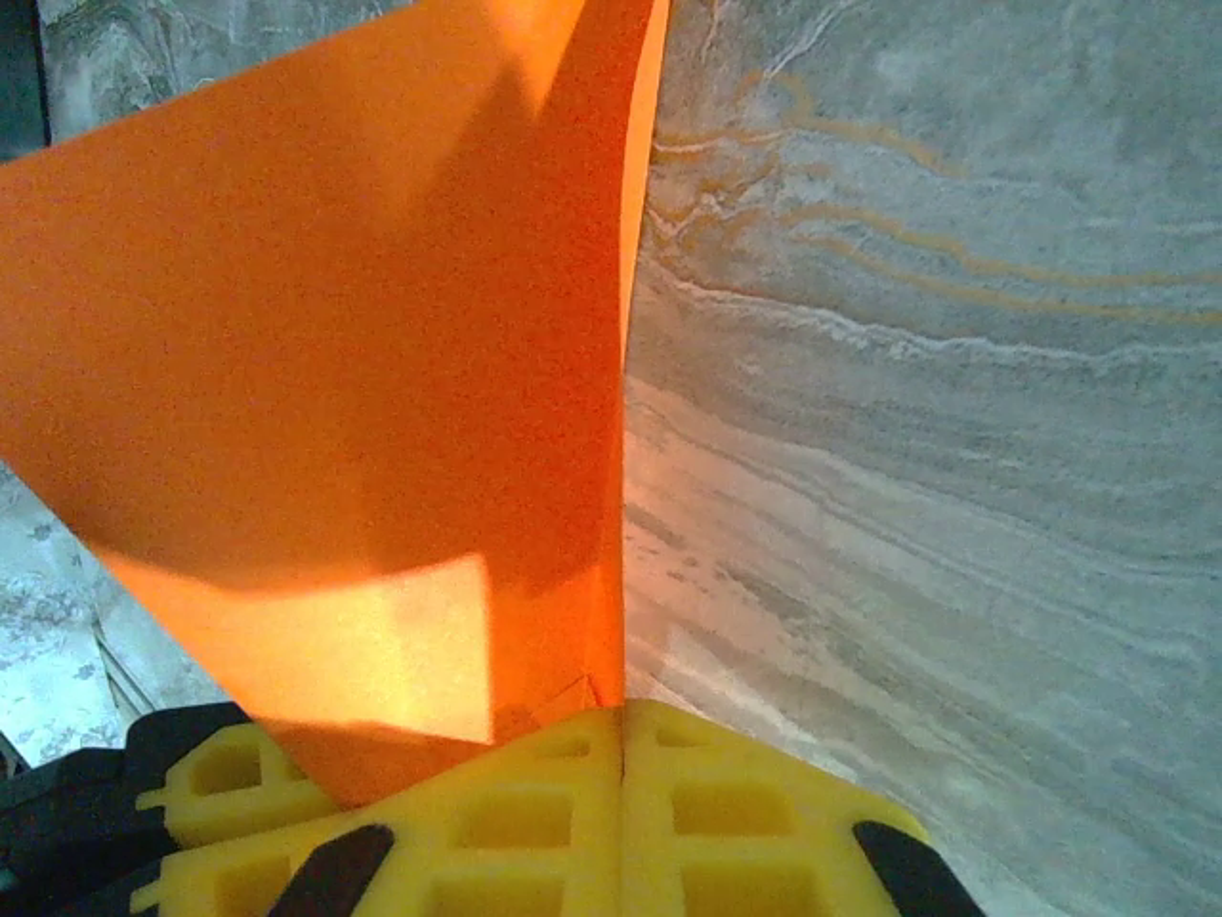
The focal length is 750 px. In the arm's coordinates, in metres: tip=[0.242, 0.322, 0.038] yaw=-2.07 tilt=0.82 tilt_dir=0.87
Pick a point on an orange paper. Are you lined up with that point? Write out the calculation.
Orange paper: pixel (426, 591)
Going straight down, the gripper lands at: (726, 673)
Offset right in the image ~ -0.021 m
Offset up in the image ~ 0.018 m
Image right, in the arm's axes = (cos(yaw), sin(yaw)) = (cos(-2.07), sin(-2.07)) = (-0.479, -0.878)
Image up, in the arm's axes = (-sin(yaw), cos(yaw)) = (0.878, -0.479)
Move = offset right * image right + offset up * image up = -0.021 * (-0.479, -0.878) + 0.018 * (0.878, -0.479) = (0.026, 0.010) m
New position = tip + move = (0.242, 0.322) + (0.026, 0.010) = (0.268, 0.332) m
Distance to move = sqrt(0.026**2 + 0.010**2) = 0.028 m
Lined up (within 0.02 m)? 0.028 >= 0.02, so no
